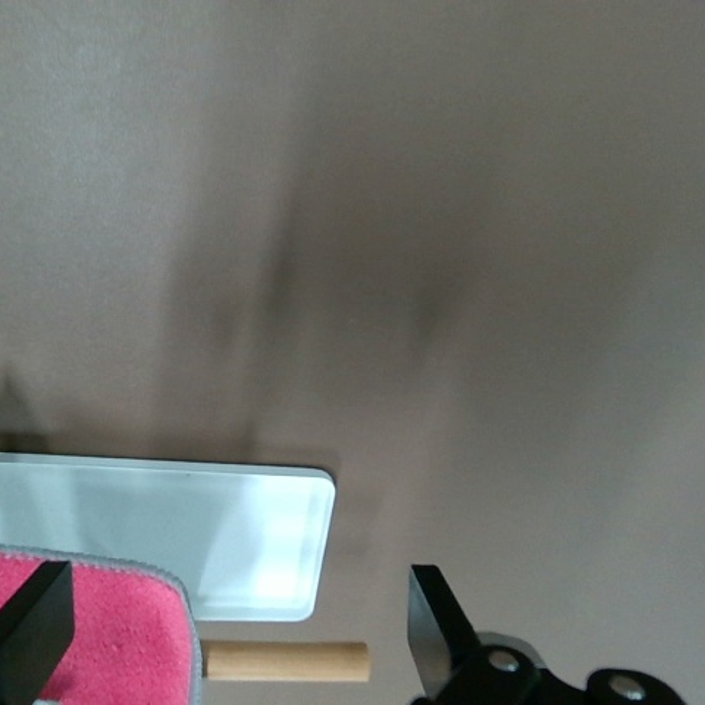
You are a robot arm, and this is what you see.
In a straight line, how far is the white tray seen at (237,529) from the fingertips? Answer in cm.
15.4
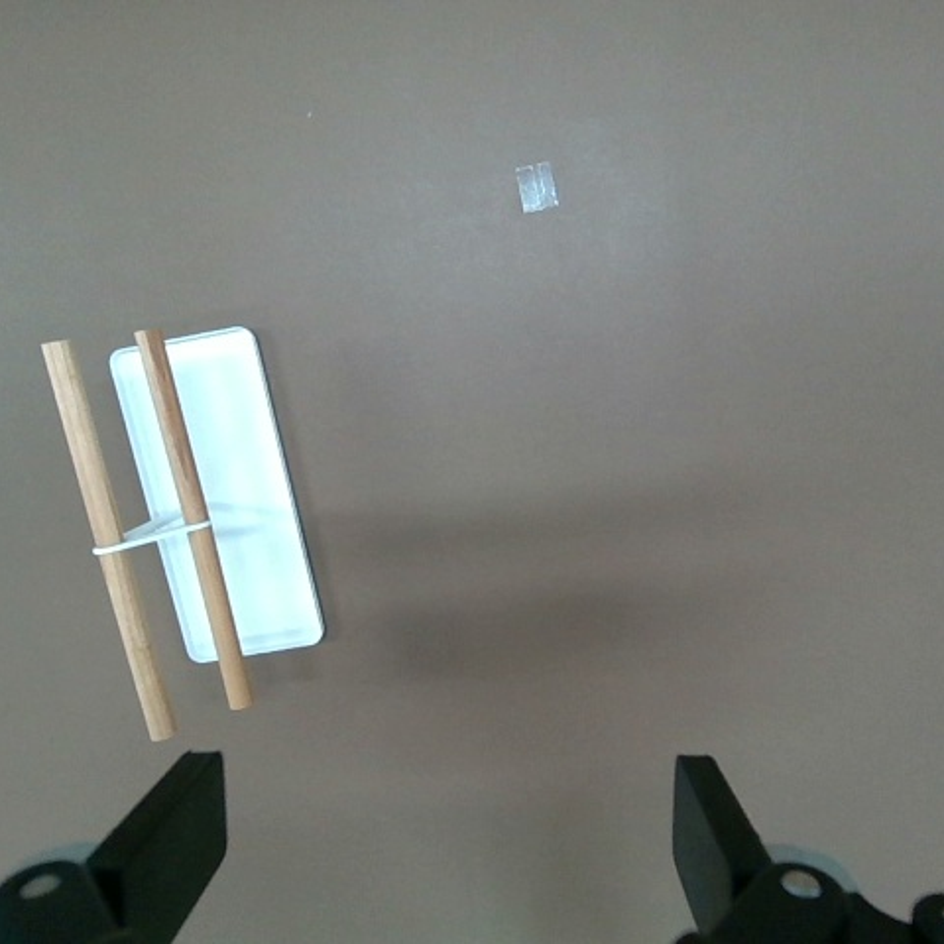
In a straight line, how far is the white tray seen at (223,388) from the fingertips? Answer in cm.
44.1
